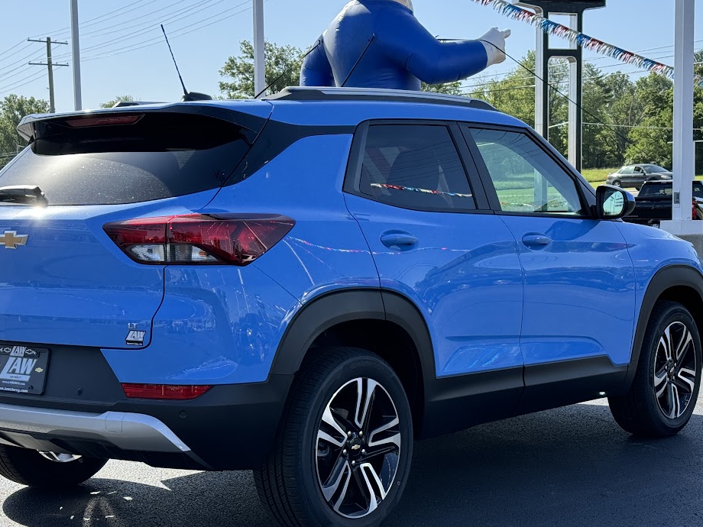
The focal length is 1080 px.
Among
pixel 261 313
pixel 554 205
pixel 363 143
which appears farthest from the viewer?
pixel 554 205

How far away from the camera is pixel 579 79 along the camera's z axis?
761 inches

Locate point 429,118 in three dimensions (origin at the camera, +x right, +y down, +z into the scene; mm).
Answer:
(358, -672, 5034)

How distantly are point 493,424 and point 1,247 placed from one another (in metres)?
3.77

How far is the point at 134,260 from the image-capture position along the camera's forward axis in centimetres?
387

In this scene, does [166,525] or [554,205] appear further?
[554,205]

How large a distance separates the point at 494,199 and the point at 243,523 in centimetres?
191

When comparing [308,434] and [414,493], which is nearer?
[308,434]

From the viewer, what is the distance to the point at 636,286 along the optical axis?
5.95 metres

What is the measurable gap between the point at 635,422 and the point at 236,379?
10.7 feet

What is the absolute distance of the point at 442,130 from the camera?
5.12m

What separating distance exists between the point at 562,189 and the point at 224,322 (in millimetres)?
2492

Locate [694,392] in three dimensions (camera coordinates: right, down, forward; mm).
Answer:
(2068, 778, 6581)

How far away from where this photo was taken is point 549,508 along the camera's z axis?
16.3ft

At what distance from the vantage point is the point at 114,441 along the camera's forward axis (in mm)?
3826

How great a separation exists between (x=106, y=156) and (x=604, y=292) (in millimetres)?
2762

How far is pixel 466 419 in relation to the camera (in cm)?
496

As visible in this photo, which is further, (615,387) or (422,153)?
(615,387)

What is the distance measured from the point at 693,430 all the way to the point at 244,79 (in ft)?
219

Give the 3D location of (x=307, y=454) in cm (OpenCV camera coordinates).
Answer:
(-17, 73, 412)

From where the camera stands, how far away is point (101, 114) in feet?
14.0

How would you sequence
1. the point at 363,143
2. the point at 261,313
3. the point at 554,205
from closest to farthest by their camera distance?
the point at 261,313 → the point at 363,143 → the point at 554,205

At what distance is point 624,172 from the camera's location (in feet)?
226
